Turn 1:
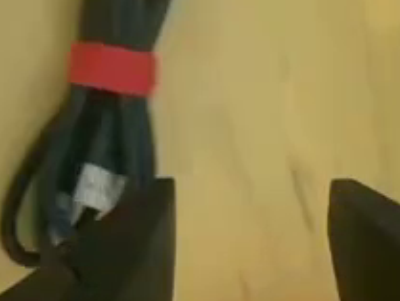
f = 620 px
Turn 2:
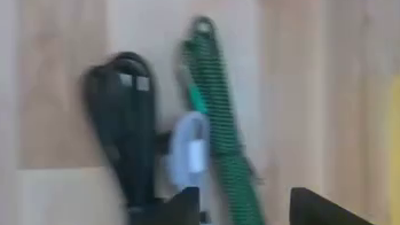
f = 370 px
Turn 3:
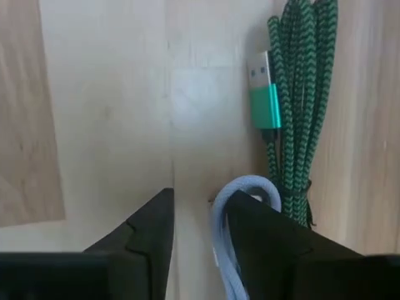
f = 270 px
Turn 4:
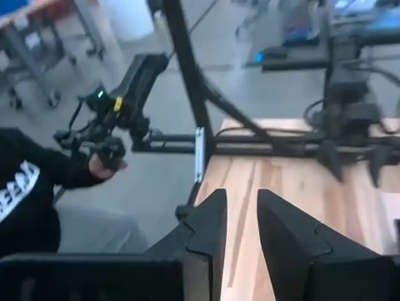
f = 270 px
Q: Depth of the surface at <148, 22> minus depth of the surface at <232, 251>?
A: 3.569m
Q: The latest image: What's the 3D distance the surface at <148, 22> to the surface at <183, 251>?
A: 4.612m
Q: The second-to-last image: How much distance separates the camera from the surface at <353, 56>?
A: 0.125m
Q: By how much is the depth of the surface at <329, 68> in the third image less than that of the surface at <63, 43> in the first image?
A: 0.104m
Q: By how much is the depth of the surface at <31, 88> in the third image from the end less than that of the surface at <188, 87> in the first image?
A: 0.034m
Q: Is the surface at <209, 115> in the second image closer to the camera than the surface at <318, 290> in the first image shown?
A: yes
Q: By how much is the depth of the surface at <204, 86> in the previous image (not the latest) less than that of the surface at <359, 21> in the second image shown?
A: 0.141m
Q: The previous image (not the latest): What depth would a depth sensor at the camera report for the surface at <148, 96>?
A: 0.102m
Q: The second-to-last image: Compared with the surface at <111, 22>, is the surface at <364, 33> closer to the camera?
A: no
